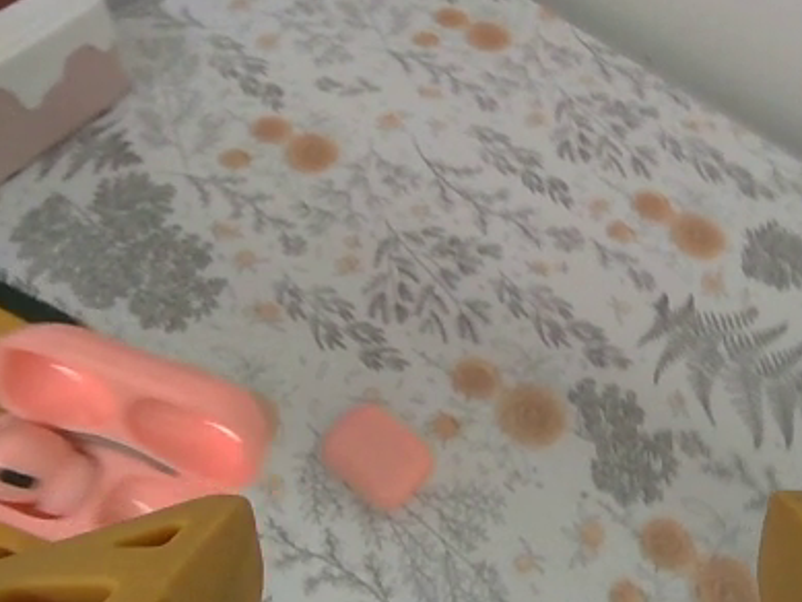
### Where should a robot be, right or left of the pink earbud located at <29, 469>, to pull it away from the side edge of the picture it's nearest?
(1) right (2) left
1

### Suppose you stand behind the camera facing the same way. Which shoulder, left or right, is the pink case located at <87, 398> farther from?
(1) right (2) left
1

